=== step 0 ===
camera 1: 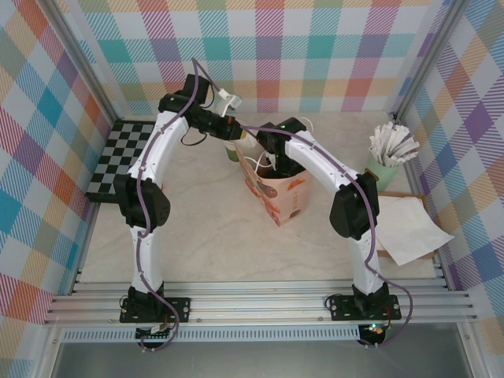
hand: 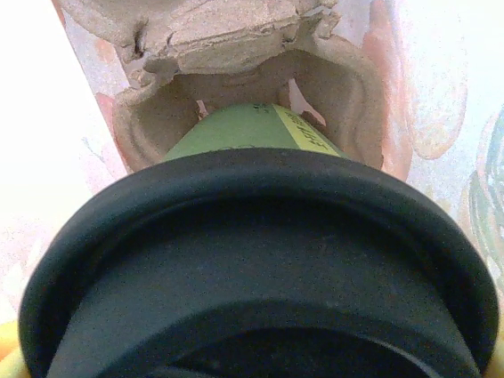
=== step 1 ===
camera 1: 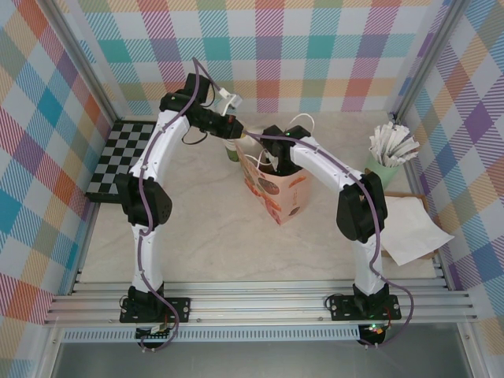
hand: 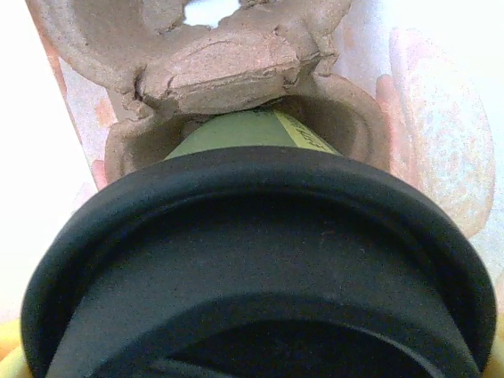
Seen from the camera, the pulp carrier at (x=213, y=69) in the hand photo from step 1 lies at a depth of 12 centimeters.
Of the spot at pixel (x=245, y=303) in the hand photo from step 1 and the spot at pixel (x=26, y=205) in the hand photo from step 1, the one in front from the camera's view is the spot at pixel (x=245, y=303) in the hand photo from step 1.
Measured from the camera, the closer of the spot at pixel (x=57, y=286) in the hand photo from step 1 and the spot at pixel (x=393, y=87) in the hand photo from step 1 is the spot at pixel (x=57, y=286) in the hand photo from step 1.
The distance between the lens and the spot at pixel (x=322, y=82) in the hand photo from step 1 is 14 centimeters.
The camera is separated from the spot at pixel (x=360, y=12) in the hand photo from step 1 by 16 centimeters.
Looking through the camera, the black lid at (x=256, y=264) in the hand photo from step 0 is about 5 centimeters away.
